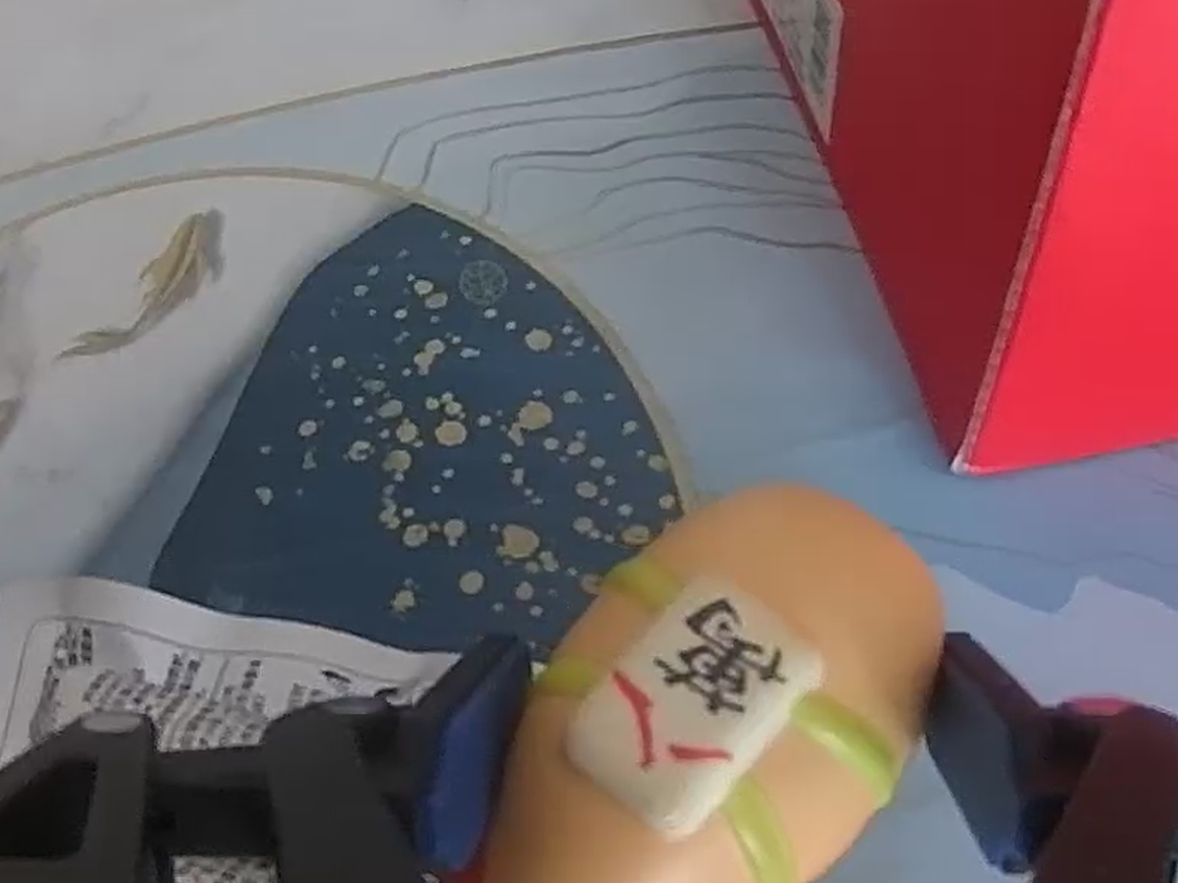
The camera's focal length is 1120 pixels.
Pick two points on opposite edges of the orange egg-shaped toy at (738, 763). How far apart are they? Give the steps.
Actual span: about 4.0 cm
Edge pixels: (561, 641), (851, 841)
Apparent span = sqrt((851 - 561)^2 + (841 - 641)^2) = 352 px
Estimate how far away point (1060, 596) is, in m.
0.19
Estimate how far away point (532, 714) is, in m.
0.12
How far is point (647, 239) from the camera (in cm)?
24.6
